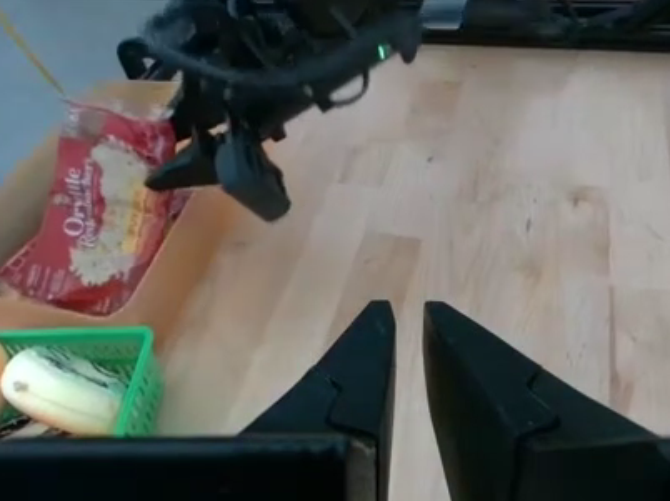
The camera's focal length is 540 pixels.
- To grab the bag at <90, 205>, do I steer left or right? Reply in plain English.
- To grasp the bag at <90, 205>, the jaws have to slide left.
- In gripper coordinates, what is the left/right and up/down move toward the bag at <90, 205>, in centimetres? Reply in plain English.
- In the gripper's frame, pointing the fingers straight at the bag at <90, 205> calls for a shift of 21.1 cm left and 6.9 cm down.
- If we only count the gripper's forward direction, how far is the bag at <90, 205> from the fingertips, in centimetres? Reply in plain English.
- Only counting the approach direction, the bag at <90, 205> is forward of the fingertip plane by 29.0 cm.
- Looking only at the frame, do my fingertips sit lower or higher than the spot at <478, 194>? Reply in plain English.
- The fingertips are lower in the frame.
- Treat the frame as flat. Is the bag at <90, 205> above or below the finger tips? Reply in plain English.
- In the frame, the bag at <90, 205> is above the finger tips.
